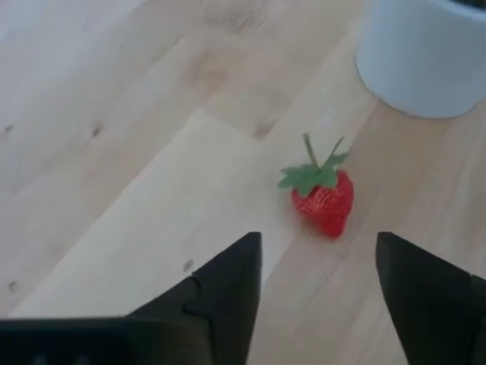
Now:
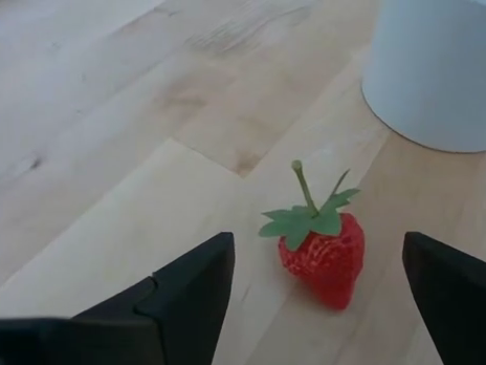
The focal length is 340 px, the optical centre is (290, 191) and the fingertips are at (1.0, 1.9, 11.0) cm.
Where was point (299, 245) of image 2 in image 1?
[307, 194]
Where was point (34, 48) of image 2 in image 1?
[70, 26]
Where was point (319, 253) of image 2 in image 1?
[321, 199]
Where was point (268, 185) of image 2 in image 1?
[281, 146]
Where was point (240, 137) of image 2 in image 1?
[257, 107]
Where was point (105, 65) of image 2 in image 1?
[135, 42]
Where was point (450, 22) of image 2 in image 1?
[424, 21]
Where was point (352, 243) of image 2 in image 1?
[345, 193]
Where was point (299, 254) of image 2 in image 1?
[307, 200]
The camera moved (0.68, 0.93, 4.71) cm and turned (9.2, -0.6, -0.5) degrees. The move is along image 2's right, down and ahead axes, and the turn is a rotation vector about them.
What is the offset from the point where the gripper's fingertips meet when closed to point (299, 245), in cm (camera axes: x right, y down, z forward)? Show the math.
Same point in image 1: (307, 194)
Lens distortion: small
Corrected for the turn = (307, 194) rotated by (-9.2, 0.6, 0.5) degrees = (311, 249)
Parallax in x = 311 - 299 = 12 px
Pixels from centre = 311 - 290 = 21 px
Depth = (focal length · move right - pixels from centre · move ahead) / parallax = (340 · 0.68 - 21 · 4.71) / 12 = (231.2 - 98.91) / 12 = 132.29 / 12 = 11.0 cm
Right of the camera = (x - centre x) · depth / focal length = (299 - 290) · 11.0 / 340 = 0.3 cm
Down from the camera = (y - centre y) · depth / focal length = (245 - 191) · 11.0 / 340 = 1.7 cm
From the fingertips = (right, down, depth) - fingertips = (0.3, 1.7, 11.0) - (1.0, 1.9, 11.0) = (-0.7, -0.2, 0.0) cm
Is that point where the fingertips would close? yes
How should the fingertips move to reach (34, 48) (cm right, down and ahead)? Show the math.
Same point in image 1: (70, 26)
Lens distortion: small
Corrected for the turn = (70, 26) rotated by (-9.2, 0.6, 0.5) degrees = (89, 88)
Parallax in x = 89 - 34 = 55 px
Pixels from centre = 89 - 290 = -201 px
Depth = (focal length · move right - pixels from centre · move ahead) / parallax = (340 · 0.68 - (-201) · 4.71) / 55 = (231.2 - (-946.71)) / 55 = 1177.91 / 55 = 21.4 cm
Right of the camera ≈ -16.4 cm
Down from the camera ≈ -9.1 cm
From the fingertips = (right, down, depth) - fingertips = (-16.4, -9.1, 21.4) - (1.0, 1.9, 11.0) = (-17.4, -11.0, 10.4) cm
Is that point where the fingertips would close? no
